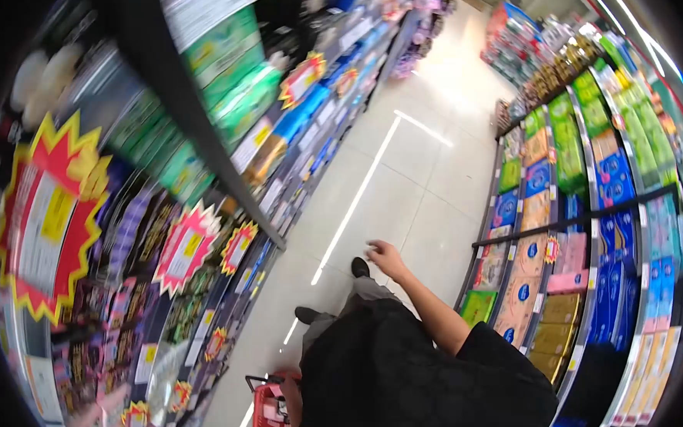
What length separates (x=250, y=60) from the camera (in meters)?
0.251

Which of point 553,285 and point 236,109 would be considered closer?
point 236,109

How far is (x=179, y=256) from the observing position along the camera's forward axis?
0.933 feet

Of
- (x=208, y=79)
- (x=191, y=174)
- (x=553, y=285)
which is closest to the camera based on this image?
(x=208, y=79)

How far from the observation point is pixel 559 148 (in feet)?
3.197

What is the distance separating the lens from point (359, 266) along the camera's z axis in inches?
53.26

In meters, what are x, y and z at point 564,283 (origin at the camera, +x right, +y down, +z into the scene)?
(1.028, 0.307, 0.688)

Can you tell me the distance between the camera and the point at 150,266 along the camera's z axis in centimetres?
23.2

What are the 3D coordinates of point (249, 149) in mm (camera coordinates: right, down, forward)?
(-147, -103, 352)

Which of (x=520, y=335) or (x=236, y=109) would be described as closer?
(x=236, y=109)

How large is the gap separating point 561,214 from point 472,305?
0.780 metres

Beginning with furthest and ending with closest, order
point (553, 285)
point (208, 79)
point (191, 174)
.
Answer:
point (553, 285) → point (191, 174) → point (208, 79)

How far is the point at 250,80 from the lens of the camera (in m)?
0.263

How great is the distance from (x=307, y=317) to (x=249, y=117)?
122.1cm

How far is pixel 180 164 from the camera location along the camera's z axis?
0.223m

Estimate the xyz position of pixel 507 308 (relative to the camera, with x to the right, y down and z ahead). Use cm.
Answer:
(89.8, 50.0, 97.9)

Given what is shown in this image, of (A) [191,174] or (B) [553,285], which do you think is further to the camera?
(B) [553,285]

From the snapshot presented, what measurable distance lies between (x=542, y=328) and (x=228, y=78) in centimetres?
132.7

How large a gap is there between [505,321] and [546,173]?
960 millimetres

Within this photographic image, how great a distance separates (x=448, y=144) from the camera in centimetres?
174.8

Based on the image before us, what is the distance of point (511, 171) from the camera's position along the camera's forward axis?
1.469 meters

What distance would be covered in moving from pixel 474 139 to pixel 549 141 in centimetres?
73.5

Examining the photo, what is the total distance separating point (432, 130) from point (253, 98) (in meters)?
1.808
